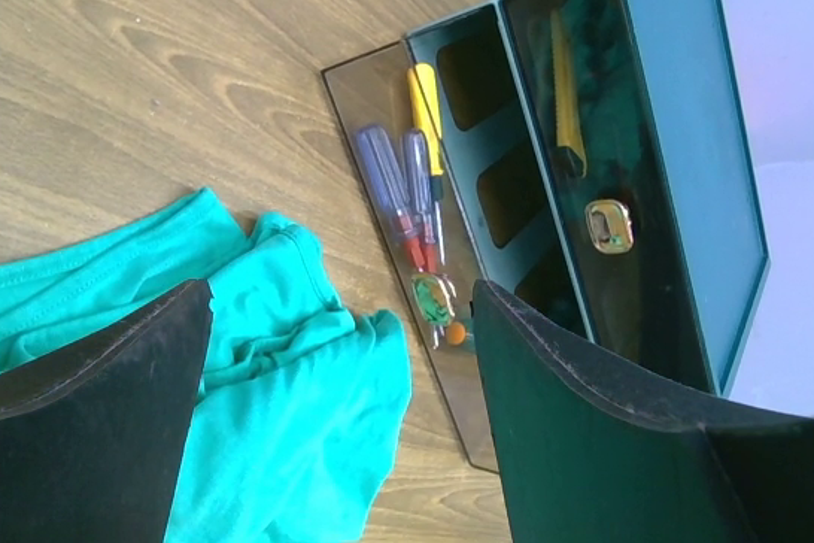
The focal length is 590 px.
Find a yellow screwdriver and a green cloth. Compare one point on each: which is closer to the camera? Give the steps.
Yellow screwdriver: pixel (424, 88), depth ≈ 43.5 cm
Green cloth: pixel (307, 382), depth ≈ 28.6 cm
Depths: 28.6 < 43.5
Closer to the camera: green cloth
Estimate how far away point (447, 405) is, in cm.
45.2
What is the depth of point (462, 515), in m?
0.456
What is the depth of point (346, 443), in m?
0.303
